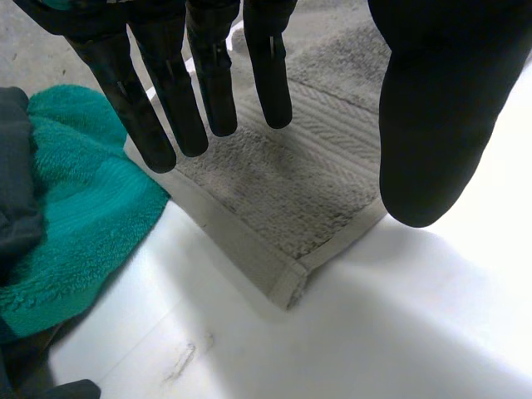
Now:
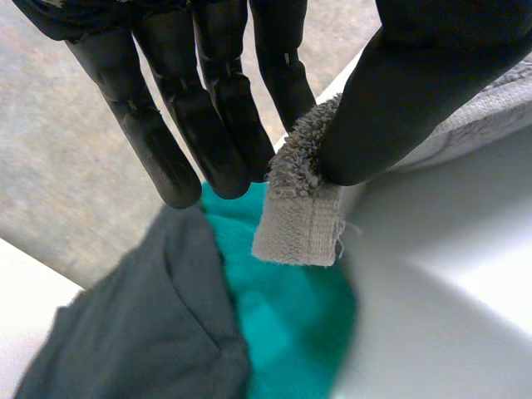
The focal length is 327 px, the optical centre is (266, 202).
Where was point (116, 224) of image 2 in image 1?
out of view
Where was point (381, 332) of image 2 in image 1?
[181, 212]
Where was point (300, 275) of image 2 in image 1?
[118, 168]
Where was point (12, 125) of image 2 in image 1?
out of view
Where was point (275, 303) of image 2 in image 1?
[88, 192]
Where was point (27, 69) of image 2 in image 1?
out of view
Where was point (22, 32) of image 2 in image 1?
out of view
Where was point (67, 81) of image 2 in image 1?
out of view
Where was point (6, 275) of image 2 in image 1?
out of view
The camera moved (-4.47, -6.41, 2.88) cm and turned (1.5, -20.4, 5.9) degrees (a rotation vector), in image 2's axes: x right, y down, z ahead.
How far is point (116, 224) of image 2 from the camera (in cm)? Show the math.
Same point in image 1: out of view, so can't triangulate
Depth by eye ≈ 59.7 cm
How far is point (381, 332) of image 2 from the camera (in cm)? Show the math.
Same point in image 1: (181, 212)
Lens distortion: small
With the camera's turn undone = (181, 212) rotated by (-1.5, 20.4, -5.9) degrees = (301, 223)
Parallax in y = 223 − 332 = -109 px
Pixels from centre = 223 − 202 = 21 px
Depth = (focal length × move down − pixels from centre × move ahead) / parallax = (327 × (-6.41) − 21 × 2.88) / (-109) = (-2096.07 − 60.48) / (-109) = -2156.55 / (-109) = 19.8 cm
